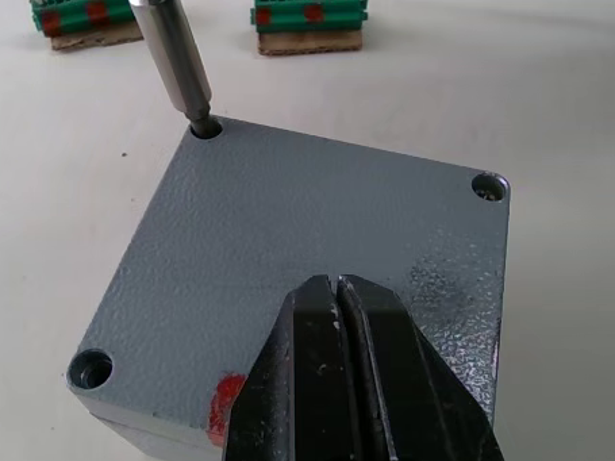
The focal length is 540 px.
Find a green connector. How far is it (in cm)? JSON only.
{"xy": [338, 10], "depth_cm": 22.6}
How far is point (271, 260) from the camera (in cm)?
11.2
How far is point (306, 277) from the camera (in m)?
0.110
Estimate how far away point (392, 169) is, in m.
0.126
